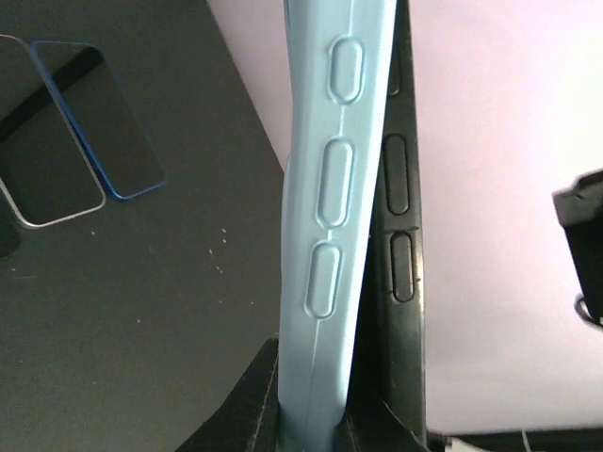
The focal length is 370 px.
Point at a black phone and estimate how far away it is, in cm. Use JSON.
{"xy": [118, 148], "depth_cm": 34.9}
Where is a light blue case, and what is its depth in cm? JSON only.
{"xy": [337, 40], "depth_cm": 4.4}
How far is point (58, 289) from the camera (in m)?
0.269
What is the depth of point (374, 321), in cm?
6.1
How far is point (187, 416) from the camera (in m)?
0.329
